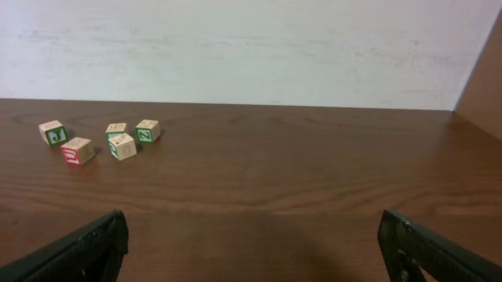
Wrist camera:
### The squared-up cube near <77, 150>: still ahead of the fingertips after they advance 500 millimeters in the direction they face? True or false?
False.

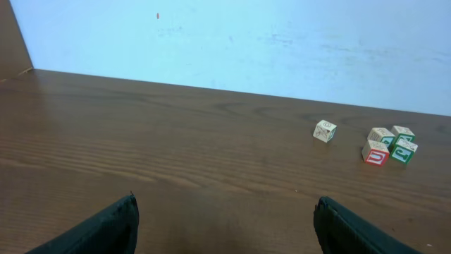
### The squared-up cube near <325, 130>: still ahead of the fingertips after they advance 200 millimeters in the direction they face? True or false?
True.

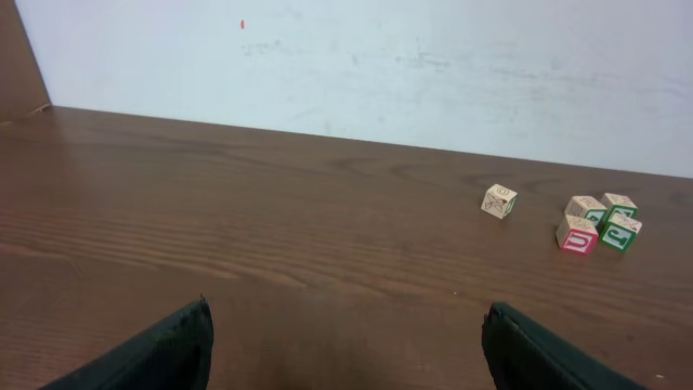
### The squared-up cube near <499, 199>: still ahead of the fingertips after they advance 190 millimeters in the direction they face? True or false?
True.

